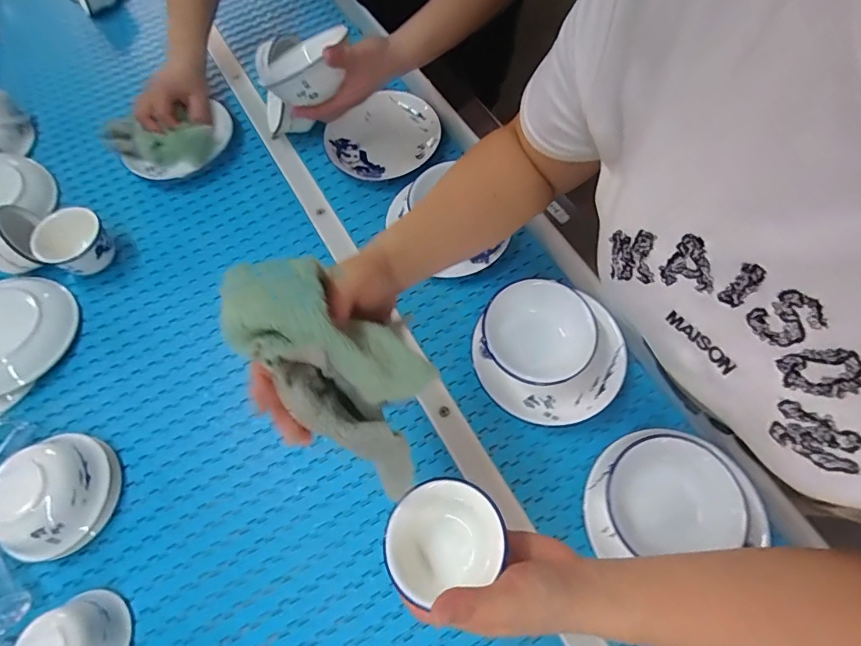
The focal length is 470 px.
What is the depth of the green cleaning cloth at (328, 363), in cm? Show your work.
Opposite edges: (219, 291), (414, 470)
True size ≈ 15.5 cm
Size in pixels = √((414 − 219)² + (470 − 291)²) = 265 px
Distance from the camera = focal length × true size ÷ size in pixels = 470 × 15.5 ÷ 265 = 27.5 cm
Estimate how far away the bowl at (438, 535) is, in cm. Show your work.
Opposite edges: (428, 480), (428, 610)
True size ≈ 9.0 cm
Size in pixels = 610 − 480 = 130 px
Distance from the camera = focal length × true size ÷ size in pixels = 470 × 9.0 ÷ 130 = 32.5 cm
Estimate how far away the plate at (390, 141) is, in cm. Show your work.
Opposite edges: (323, 135), (441, 135)
True size ≈ 15.5 cm
Size in pixels = 441 − 323 = 118 px
Distance from the camera = focal length × true size ÷ size in pixels = 470 × 15.5 ÷ 118 = 61.7 cm
